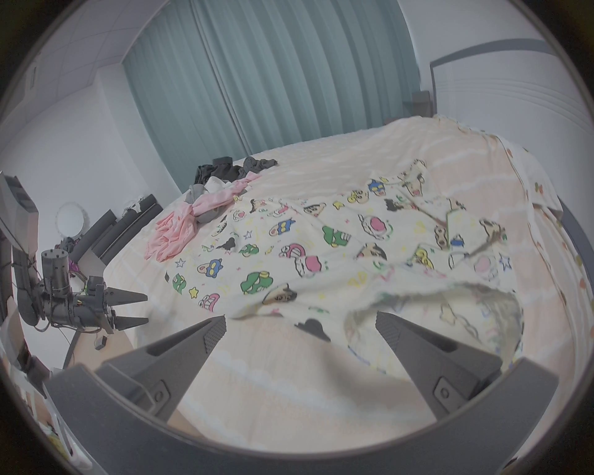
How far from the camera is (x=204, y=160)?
5.807 feet

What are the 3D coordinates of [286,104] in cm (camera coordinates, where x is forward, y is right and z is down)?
(117.8, -8.7, -119.0)

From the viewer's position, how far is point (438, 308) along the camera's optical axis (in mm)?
111

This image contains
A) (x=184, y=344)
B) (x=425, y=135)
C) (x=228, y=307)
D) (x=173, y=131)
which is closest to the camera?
(x=184, y=344)

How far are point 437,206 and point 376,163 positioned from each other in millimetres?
281

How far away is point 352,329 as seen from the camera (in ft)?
0.428

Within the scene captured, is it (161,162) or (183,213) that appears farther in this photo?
(161,162)

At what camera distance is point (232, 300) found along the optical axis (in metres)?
0.205

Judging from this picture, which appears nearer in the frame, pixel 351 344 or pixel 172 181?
pixel 351 344

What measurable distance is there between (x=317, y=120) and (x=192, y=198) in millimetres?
1291

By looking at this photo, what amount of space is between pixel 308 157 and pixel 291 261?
63.5cm

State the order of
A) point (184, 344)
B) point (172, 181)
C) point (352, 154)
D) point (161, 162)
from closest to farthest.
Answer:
point (184, 344) → point (352, 154) → point (161, 162) → point (172, 181)

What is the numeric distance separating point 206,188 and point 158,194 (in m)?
2.315

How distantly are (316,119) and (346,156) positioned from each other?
1015 mm

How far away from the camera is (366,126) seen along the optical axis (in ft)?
3.783

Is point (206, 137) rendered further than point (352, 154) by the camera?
Yes

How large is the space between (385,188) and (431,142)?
19.0cm

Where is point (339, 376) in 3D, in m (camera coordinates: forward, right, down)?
(0.119, 0.040, 0.130)

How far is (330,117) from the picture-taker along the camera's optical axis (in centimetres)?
118.0

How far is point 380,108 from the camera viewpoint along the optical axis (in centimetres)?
104.8

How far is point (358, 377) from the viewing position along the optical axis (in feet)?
0.367

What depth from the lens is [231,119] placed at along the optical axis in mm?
1355

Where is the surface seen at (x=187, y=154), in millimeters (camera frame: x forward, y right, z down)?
(1758, -1471, -1120)
